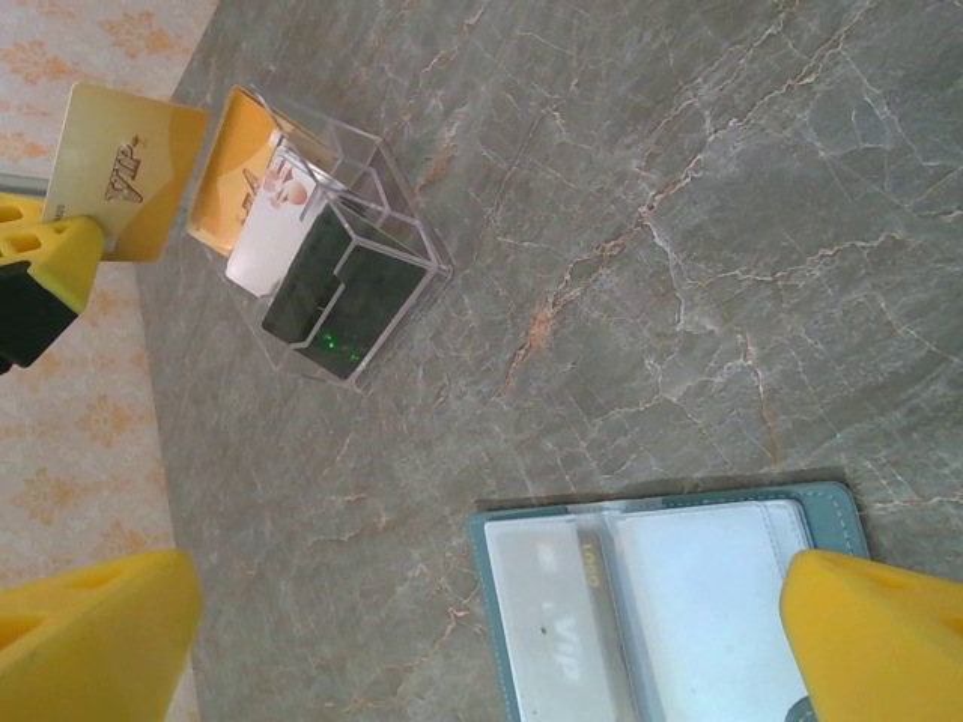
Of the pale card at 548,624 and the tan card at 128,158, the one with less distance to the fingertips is the pale card.
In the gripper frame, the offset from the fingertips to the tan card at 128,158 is 152 mm to the left, 40 mm up and 189 mm forward.
